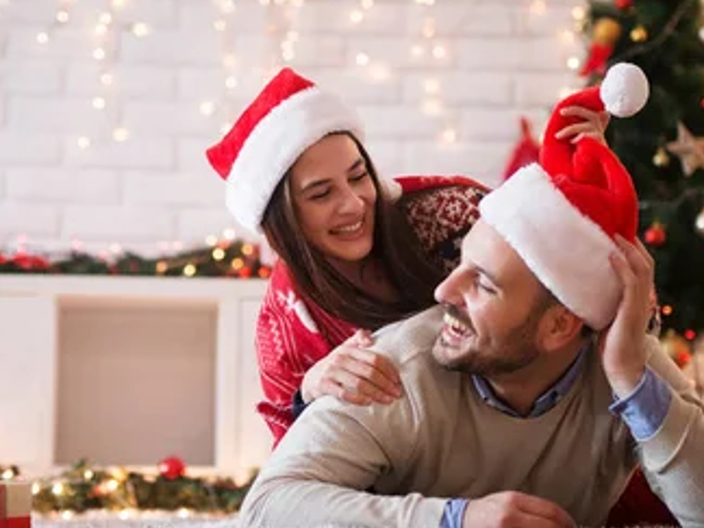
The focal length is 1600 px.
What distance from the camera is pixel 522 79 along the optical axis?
16.3ft

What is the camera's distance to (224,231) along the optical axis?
4.84 meters

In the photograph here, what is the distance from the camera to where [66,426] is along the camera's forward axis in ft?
15.4

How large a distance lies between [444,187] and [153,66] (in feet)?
7.73

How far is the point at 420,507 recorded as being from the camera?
189cm

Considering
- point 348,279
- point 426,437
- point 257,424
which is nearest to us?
point 426,437

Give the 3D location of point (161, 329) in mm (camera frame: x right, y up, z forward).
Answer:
(-564, -193, 4740)

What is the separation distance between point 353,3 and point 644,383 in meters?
3.23

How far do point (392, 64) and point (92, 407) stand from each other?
1391 millimetres

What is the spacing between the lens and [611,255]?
76.8 inches

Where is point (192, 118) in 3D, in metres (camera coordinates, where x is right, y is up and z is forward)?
(-0.49, 0.44, 4.87)

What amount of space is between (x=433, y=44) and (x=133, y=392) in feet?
4.63

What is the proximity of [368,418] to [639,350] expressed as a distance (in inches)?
14.0

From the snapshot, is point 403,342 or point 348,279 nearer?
point 403,342

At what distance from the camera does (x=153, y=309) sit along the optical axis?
4.70m

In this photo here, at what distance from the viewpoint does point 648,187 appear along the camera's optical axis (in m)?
4.29

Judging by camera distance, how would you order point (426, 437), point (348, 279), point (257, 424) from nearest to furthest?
1. point (426, 437)
2. point (348, 279)
3. point (257, 424)

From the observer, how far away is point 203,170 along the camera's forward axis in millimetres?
4862

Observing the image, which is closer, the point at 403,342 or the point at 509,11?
the point at 403,342

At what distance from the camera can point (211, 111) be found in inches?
192

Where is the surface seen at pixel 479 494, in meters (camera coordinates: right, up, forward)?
(0.16, -0.30, 2.08)

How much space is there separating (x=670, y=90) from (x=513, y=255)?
2492 millimetres

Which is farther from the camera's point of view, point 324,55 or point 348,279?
point 324,55
